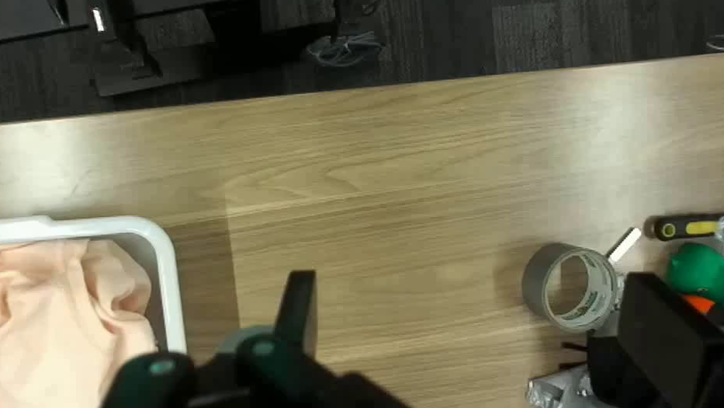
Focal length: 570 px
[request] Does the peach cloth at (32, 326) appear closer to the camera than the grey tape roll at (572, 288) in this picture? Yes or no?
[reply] yes
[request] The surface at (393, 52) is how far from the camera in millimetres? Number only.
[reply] 1360
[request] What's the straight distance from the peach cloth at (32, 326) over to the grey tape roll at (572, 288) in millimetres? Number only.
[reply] 532
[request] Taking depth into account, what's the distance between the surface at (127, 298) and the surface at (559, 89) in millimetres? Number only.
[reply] 484
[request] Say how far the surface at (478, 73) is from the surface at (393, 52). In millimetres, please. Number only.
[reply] 218
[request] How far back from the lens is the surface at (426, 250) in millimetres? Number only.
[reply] 613
